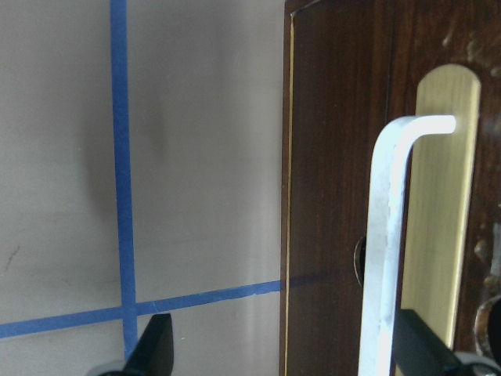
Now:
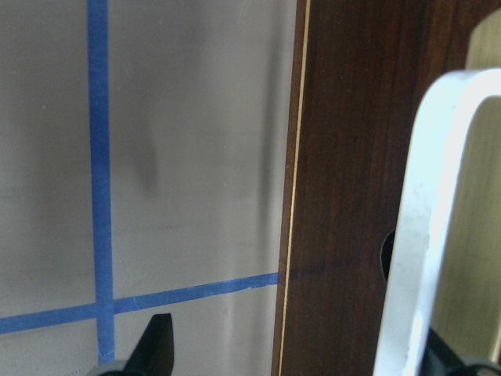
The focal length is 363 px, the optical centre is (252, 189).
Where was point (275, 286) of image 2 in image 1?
[278, 292]
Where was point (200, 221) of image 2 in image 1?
[207, 236]
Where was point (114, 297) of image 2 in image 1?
[137, 301]
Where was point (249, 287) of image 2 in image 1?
[254, 294]
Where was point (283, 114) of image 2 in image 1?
[277, 142]
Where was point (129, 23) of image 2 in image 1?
[144, 78]
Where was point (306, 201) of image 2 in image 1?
[298, 216]
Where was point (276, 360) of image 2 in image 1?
[282, 361]
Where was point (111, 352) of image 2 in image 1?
hidden
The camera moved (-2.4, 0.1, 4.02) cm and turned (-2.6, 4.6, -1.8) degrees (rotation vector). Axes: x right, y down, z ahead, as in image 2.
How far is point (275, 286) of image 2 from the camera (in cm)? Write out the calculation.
Match in image 1: (278, 292)
Lens distortion: small
Corrected for the turn = (278, 292) rotated by (2.6, -4.6, 1.8) degrees = (246, 275)
Parallax in x = 246 - 275 = -29 px
Pixels from centre = 246 - 252 = -6 px
Depth = (focal length * move right - pixels from centre * move ahead) / parallax = (363 * (-2.4) - (-6) * 4.02) / (-29) = (-871.2 - (-24.12)) / (-29) = -847.08 / (-29) = 29.2 cm
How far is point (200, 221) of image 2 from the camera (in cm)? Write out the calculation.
Match in image 1: (207, 236)
Lens distortion: small
Corrected for the turn = (207, 236) rotated by (2.6, -4.6, 1.8) degrees = (176, 218)
Parallax in x = 176 - 200 = -24 px
Pixels from centre = 176 - 252 = -76 px
Depth = (focal length * move right - pixels from centre * move ahead) / parallax = (363 * (-2.4) - (-76) * 4.02) / (-24) = (-871.2 - (-305.52)) / (-24) = -565.68 / (-24) = 23.6 cm
